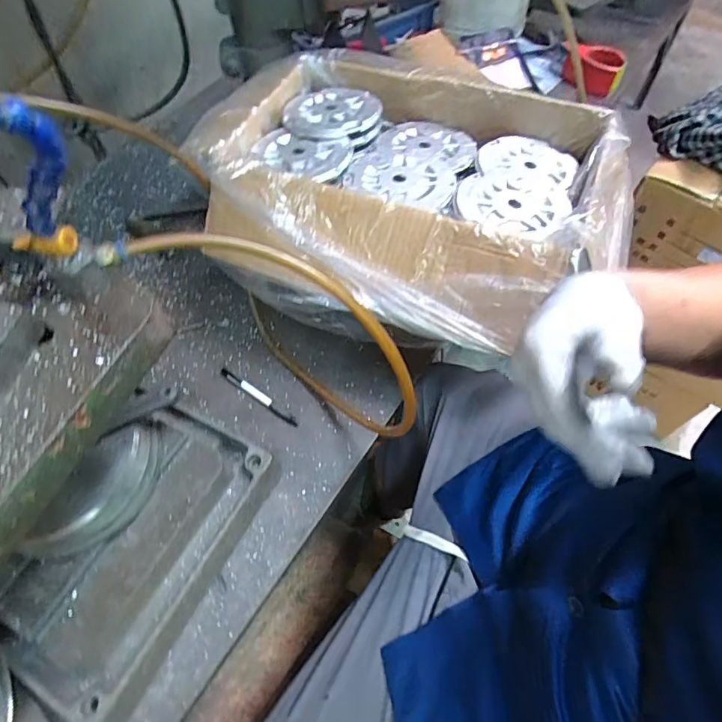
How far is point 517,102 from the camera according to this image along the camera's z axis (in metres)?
0.61

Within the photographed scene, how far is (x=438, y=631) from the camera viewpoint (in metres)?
0.45

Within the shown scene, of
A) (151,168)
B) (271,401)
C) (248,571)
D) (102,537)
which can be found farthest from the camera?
(151,168)

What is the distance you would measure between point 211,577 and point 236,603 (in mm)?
40

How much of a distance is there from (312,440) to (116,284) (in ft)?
1.09

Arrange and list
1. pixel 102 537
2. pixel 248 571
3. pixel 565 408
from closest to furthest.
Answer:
pixel 565 408
pixel 102 537
pixel 248 571

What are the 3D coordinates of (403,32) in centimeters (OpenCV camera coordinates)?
(9.4, -72.9, 104.3)

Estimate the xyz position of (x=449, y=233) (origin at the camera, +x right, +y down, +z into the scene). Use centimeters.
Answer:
(9.4, -13.5, 49.8)

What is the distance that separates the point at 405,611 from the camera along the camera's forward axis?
0.49m

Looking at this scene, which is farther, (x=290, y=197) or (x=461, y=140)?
(x=461, y=140)

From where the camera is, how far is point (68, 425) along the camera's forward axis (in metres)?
0.29

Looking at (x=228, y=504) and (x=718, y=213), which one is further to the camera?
(x=718, y=213)

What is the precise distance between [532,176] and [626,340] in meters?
0.40

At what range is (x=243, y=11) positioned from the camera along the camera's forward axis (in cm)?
75.7

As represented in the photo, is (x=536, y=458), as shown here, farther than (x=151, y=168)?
No

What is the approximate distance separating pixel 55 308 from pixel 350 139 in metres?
0.44

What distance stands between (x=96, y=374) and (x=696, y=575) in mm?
364

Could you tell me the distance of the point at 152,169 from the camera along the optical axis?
0.89m

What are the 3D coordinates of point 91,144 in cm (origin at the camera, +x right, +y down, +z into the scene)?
(-51.7, -41.6, 90.3)

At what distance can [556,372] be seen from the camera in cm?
27.7

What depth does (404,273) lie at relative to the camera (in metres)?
0.52

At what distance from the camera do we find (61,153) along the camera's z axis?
25.7cm

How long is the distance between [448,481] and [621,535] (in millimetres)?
255
